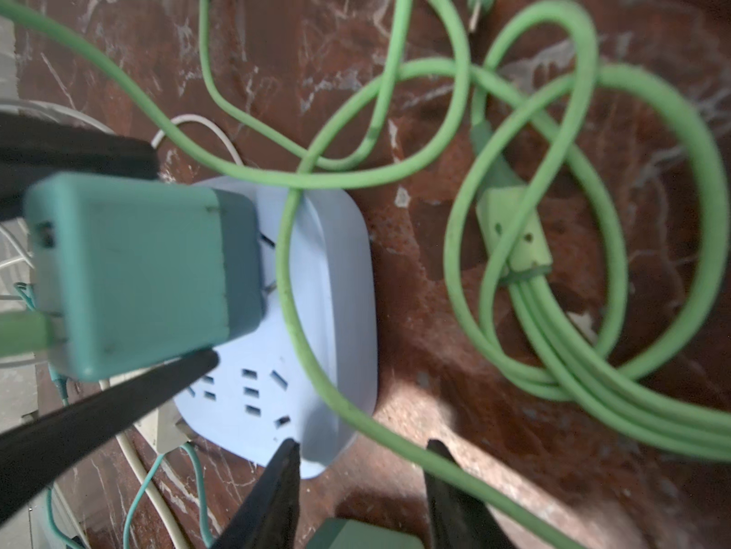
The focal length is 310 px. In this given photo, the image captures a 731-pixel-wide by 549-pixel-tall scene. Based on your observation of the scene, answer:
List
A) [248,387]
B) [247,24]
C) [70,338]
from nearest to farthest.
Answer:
1. [70,338]
2. [248,387]
3. [247,24]

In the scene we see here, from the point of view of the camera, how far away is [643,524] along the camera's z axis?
0.081m

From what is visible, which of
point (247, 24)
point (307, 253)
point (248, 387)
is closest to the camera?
point (307, 253)

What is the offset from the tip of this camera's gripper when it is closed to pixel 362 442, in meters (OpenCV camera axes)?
(0.002, 0.013, 0.031)

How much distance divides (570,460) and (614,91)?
0.295ft

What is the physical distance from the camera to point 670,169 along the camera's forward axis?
0.234 ft

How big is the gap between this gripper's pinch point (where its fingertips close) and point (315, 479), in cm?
6.4

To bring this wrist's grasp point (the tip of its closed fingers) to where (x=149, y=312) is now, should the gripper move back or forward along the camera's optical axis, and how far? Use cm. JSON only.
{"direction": "back", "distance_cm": 2.5}

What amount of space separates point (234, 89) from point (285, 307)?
115 mm

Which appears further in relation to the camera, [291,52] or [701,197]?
[291,52]

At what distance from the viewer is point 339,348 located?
91 mm

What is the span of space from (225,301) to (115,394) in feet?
0.098

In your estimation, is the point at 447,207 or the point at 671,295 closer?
the point at 671,295

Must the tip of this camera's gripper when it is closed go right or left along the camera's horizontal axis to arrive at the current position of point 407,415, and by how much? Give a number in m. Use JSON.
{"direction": "right", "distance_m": 0.019}

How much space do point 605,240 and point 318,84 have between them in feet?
0.344

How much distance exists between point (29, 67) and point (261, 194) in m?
0.369

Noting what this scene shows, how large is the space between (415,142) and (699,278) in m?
0.076

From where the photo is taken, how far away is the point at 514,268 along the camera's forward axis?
0.079m

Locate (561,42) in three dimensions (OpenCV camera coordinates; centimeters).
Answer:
(4.9, -5.4, 7.9)

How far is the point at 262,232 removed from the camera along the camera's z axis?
0.096m

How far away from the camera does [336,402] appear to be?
0.071 metres

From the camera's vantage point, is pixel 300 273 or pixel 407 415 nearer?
pixel 300 273

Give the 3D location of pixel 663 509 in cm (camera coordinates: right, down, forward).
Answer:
(7.4, 5.5, 7.9)

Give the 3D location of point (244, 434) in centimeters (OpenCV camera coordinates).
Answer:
(-4.5, 5.6, 11.4)

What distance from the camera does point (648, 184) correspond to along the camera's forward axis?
73mm

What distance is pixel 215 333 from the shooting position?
0.082m

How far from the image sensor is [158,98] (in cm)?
17.4
